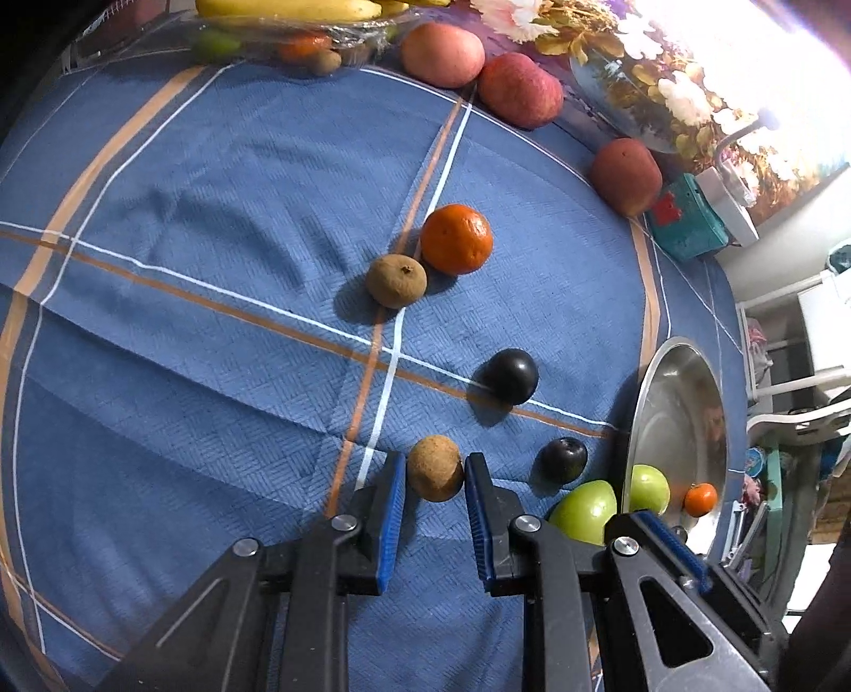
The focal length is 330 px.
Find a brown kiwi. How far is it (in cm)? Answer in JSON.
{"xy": [434, 467], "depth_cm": 11.8}
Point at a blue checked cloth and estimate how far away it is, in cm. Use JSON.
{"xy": [213, 213], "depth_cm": 12.0}
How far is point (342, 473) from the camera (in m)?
0.130
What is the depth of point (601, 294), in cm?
21.2
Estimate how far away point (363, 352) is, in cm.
14.1
